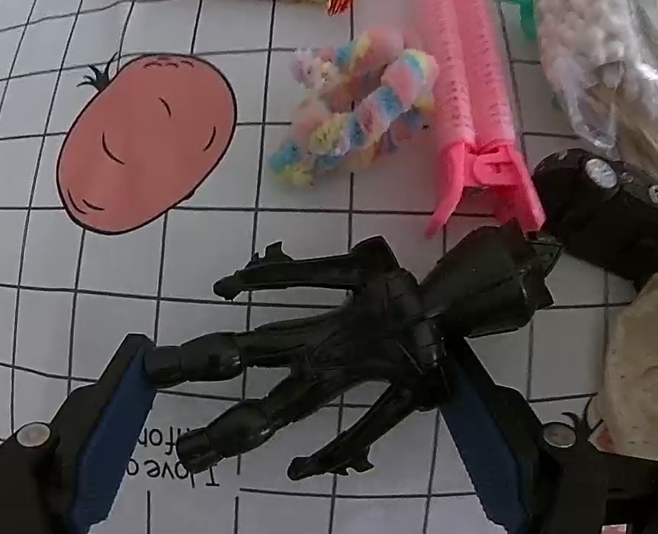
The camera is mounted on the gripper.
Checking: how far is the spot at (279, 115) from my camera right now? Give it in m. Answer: Depth: 0.147 m.
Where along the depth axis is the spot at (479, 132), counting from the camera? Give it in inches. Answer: That's 4.6 in.
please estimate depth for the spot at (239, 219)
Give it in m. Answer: About 0.143 m.
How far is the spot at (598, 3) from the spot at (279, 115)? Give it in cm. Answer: Close to 11.1 cm.
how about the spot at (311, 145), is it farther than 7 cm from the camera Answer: yes
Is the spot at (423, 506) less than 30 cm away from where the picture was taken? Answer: yes
